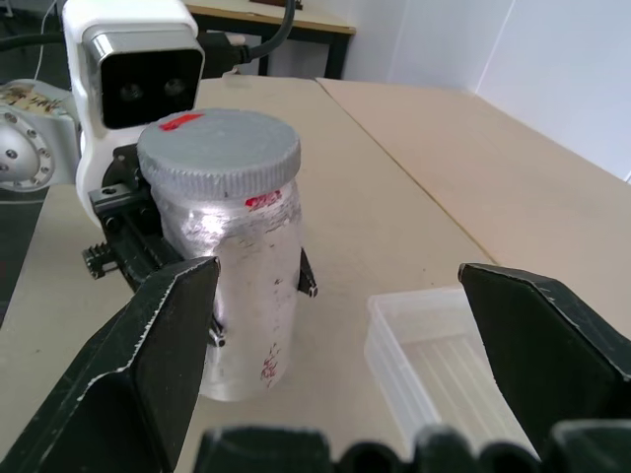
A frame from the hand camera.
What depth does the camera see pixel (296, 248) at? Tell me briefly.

The depth is 0.155 m.

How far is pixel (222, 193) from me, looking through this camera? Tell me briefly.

About 0.121 m.

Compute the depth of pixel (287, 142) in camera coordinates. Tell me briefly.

Its depth is about 0.136 m.

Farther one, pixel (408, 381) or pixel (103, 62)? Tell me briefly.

Pixel (408, 381) is farther.

